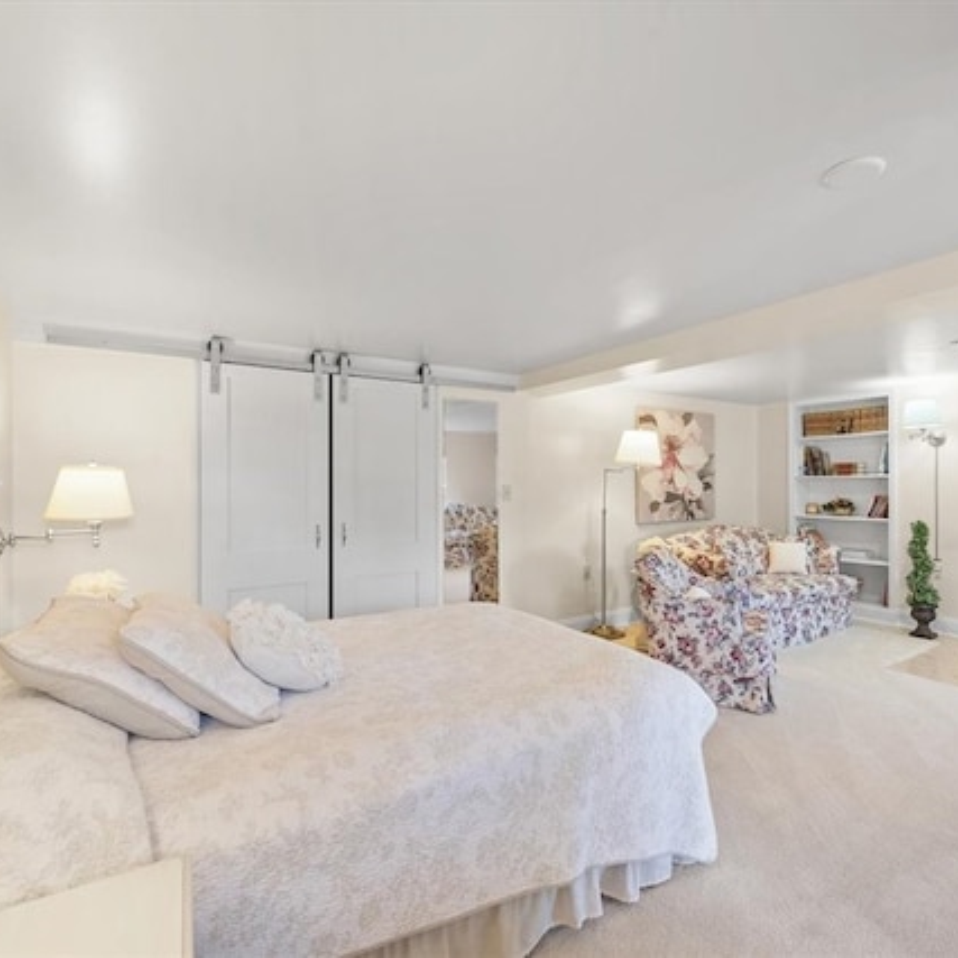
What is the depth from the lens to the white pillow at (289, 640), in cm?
187.4
